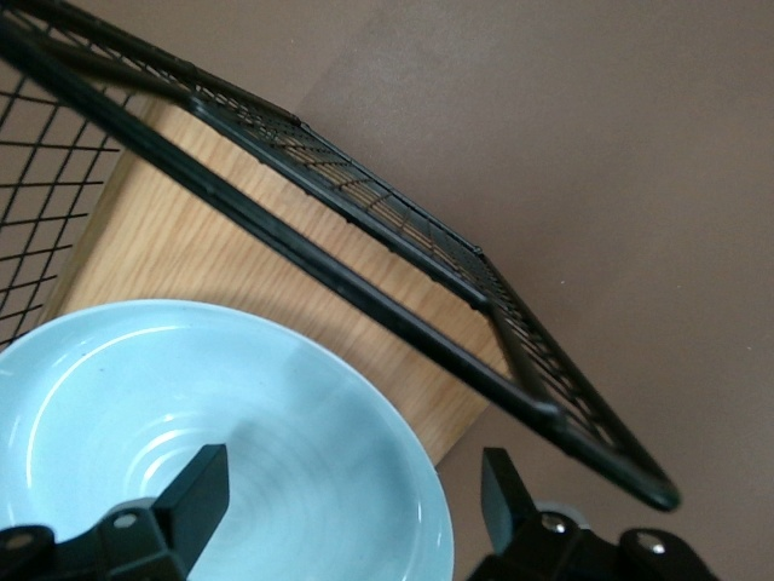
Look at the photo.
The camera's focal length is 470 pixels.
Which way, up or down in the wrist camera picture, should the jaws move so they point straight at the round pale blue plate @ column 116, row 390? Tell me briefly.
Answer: Move up in the image.
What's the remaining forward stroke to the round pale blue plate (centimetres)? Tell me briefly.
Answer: Around 0.7 cm forward.
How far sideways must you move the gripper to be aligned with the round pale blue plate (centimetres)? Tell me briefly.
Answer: 8.8 cm to the left or so.
